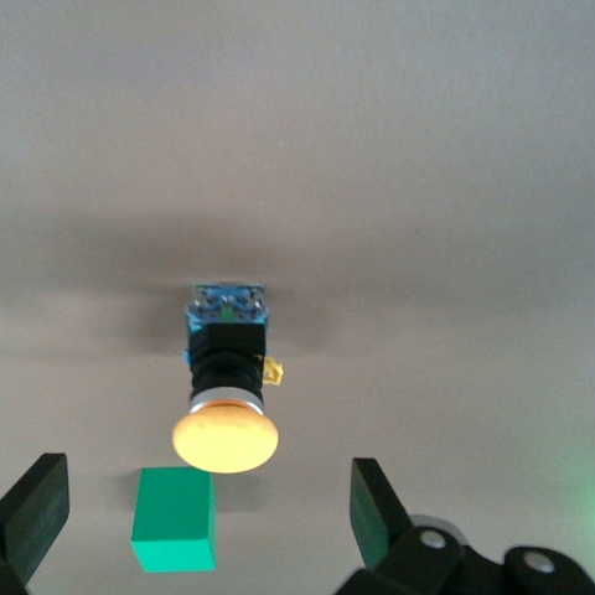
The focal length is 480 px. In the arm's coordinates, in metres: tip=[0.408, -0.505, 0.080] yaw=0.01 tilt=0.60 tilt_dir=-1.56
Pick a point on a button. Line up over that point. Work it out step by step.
Button: pixel (226, 372)
Spot straight below the gripper: (211, 444)
Offset right in the image ≈ 0.005 m
Offset up in the image ≈ 0.012 m
Image right, in the arm's axes = (cos(yaw), sin(yaw)) = (cos(0.01), sin(0.01)) = (1.000, 0.010)
Image up, in the arm's axes = (-sin(yaw), cos(yaw)) = (-0.010, 1.000)
Move = offset right · image right + offset up · image up = 0.005 · (1.000, 0.010) + 0.012 · (-0.010, 1.000) = (0.005, 0.012) m
New position = tip + move = (0.408, -0.505) + (0.005, 0.012) = (0.413, -0.493) m
Distance to move = √(0.005² + 0.012²) = 0.013 m
Lined up before the move (within 0.02 m)? 0.013 < 0.02, so yes
